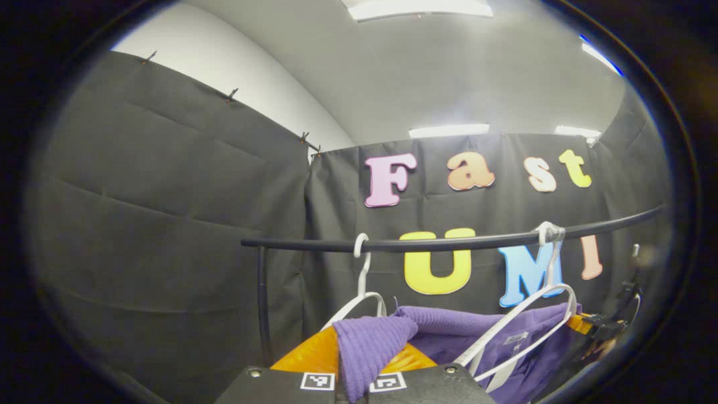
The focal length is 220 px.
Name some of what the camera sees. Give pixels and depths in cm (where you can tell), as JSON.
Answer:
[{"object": "black rail", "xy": [453, 241], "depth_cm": 23.4}, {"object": "purple ribbed garment", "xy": [453, 335]}, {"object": "white hanger", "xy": [520, 321]}]

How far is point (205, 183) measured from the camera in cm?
70.0

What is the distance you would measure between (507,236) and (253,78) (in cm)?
182.6

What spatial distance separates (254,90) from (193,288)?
4.937 ft

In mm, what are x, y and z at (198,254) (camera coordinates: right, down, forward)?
(-598, 218, 607)

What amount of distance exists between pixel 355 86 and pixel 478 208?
1.960m

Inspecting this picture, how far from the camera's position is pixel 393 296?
781 mm

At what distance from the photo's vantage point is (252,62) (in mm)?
1240

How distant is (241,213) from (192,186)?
0.865ft

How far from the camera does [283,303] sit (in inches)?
33.91

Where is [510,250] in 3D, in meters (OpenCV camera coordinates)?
(0.588, 0.203, 0.651)

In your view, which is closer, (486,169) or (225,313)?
(225,313)

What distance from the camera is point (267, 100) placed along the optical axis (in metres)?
1.372

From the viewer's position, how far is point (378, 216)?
1.015 m

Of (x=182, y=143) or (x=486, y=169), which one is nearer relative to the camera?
(x=182, y=143)

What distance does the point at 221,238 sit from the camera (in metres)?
0.718

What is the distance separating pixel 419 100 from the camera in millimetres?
2153

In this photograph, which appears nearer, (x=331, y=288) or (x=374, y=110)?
(x=331, y=288)
